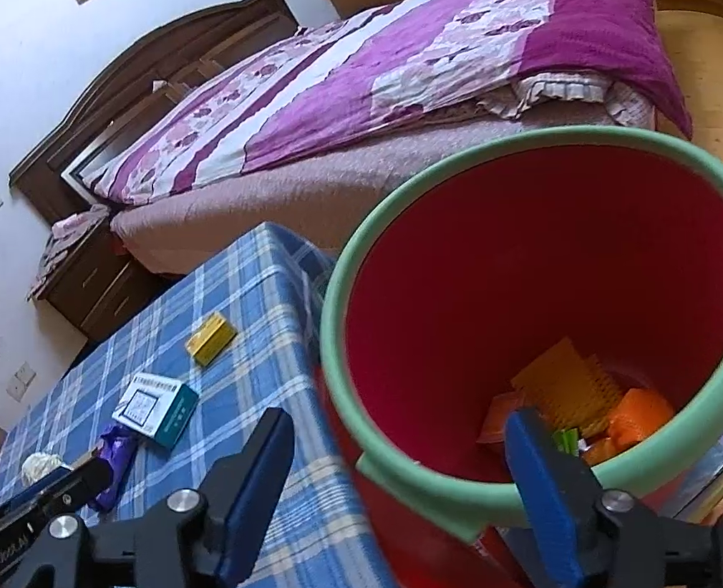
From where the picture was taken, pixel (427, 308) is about 12.6 in away.
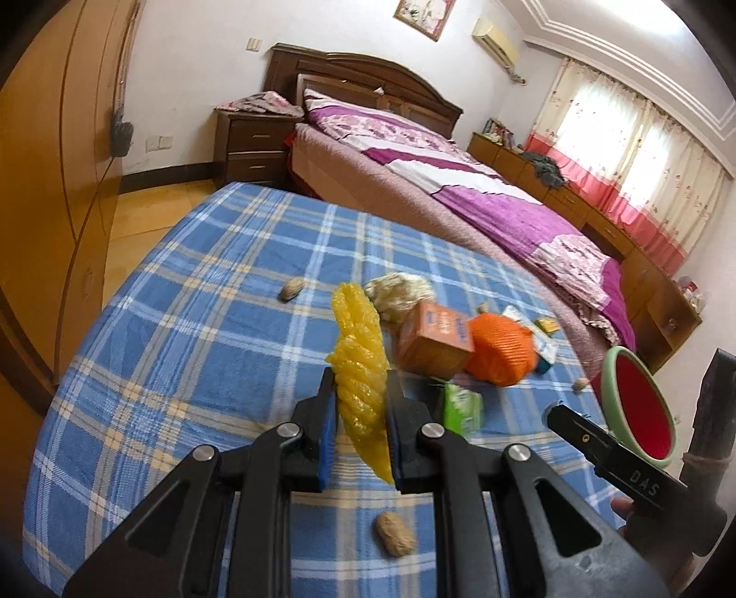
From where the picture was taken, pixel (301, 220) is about 14.0 in away.
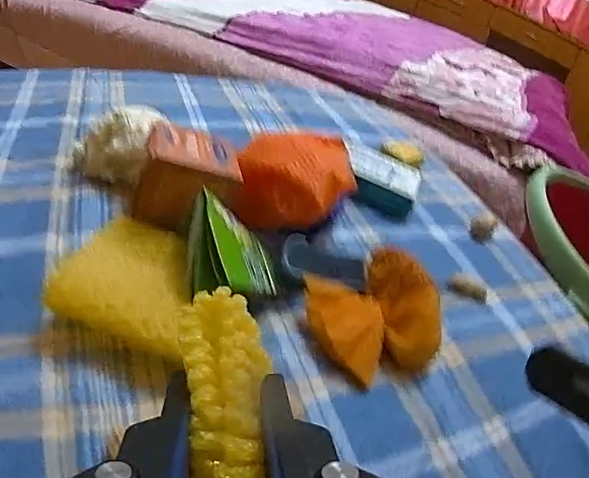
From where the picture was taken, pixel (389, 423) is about 7.4 in away.
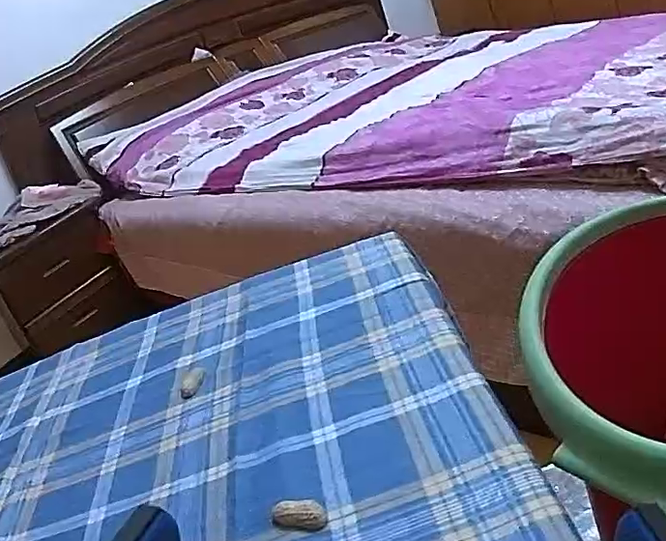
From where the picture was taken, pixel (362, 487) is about 10.9 in away.
